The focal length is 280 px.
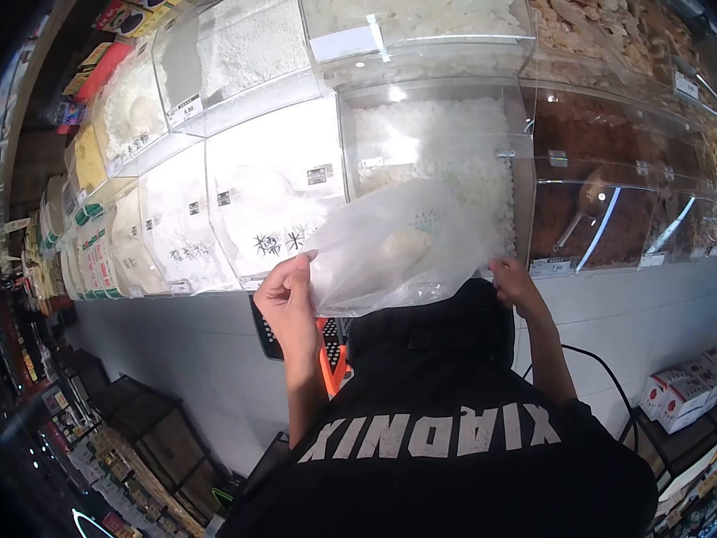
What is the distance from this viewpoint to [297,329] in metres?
0.29

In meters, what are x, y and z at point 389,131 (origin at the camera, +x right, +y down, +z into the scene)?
(0.060, -0.292, 0.531)

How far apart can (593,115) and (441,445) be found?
638 mm

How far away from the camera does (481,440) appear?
19.2cm

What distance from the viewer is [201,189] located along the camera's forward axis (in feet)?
1.92

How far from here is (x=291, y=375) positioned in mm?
318

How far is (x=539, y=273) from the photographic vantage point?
1.611 ft

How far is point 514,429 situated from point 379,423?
131mm

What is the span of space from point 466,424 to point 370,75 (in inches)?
20.56

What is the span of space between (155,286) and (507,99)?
1177 millimetres

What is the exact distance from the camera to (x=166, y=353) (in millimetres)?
2103

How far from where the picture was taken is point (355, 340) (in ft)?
1.62

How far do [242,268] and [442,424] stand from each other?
1.940ft

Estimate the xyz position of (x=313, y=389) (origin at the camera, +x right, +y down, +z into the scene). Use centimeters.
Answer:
(-6.1, 15.7, 33.5)

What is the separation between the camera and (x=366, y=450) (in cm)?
20.8

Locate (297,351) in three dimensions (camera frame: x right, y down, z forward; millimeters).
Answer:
(-71, 95, 306)

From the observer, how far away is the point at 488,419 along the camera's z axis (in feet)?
0.71

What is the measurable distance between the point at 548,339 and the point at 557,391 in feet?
0.28
